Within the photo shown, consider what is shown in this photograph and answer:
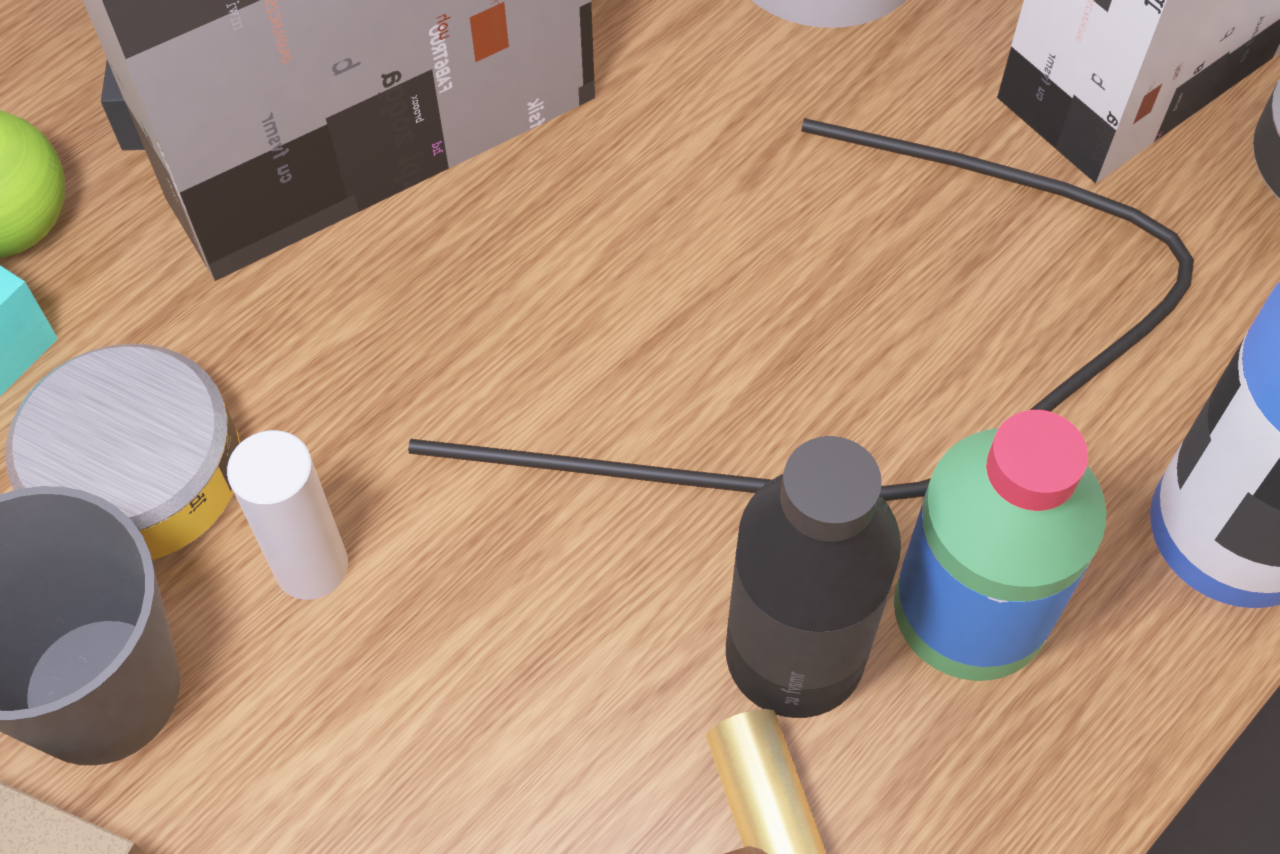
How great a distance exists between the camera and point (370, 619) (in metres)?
0.641

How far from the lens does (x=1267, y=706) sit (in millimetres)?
1401

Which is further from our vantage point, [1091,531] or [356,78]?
[356,78]

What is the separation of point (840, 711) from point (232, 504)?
253mm

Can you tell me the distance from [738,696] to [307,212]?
278 mm

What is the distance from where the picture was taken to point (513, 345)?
0.701m

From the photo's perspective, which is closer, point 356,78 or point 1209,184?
point 356,78

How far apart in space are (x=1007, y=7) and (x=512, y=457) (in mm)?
333

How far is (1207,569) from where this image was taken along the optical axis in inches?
24.80

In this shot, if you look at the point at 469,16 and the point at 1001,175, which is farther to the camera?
the point at 1001,175

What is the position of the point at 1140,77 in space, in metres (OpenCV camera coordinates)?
(0.204, -0.143, 0.681)

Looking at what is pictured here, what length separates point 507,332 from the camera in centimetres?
70.4

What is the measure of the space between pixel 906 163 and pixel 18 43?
417mm

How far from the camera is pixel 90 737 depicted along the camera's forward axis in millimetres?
574

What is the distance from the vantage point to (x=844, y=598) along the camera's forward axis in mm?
531

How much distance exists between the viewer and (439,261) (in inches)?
28.41

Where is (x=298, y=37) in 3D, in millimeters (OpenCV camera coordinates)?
(-129, -148, 631)
